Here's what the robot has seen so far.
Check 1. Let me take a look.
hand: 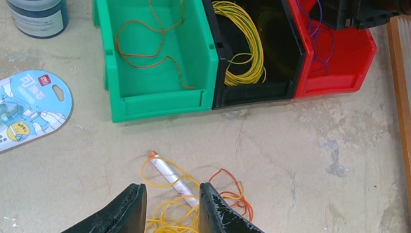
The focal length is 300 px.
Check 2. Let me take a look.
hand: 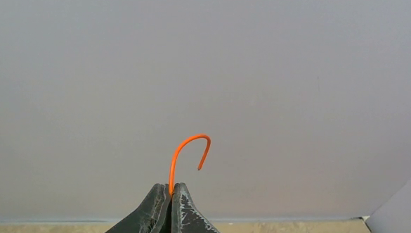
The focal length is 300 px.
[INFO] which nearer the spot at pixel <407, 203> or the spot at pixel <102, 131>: The spot at pixel <102, 131>.
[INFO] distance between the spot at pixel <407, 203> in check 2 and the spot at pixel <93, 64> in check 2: 83.7 centimeters.
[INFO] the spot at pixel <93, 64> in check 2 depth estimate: 42.6 centimeters.
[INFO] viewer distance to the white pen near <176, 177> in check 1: 35.2 centimeters.
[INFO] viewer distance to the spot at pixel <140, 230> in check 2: 8.2 centimeters.
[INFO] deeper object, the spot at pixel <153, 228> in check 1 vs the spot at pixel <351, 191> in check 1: The spot at pixel <351, 191> in check 1.
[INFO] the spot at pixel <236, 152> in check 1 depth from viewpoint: 39.7 centimeters.
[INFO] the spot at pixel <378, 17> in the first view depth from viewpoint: 38.6 centimeters.
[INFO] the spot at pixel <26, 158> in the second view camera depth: 51.8 centimeters.
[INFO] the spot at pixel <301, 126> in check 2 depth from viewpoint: 58.0 centimeters.
